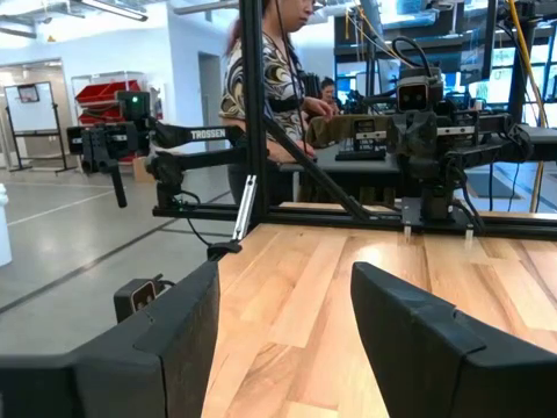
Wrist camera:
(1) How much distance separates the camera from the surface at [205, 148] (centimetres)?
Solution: 89.8 centimetres
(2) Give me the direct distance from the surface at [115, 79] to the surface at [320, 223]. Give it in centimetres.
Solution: 522.2 centimetres
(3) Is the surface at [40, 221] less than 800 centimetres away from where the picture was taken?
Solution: yes
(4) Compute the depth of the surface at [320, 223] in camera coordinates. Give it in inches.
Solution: 31.2 inches
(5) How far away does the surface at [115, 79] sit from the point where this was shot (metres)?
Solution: 5.083 metres
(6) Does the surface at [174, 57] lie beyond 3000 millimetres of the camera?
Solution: yes
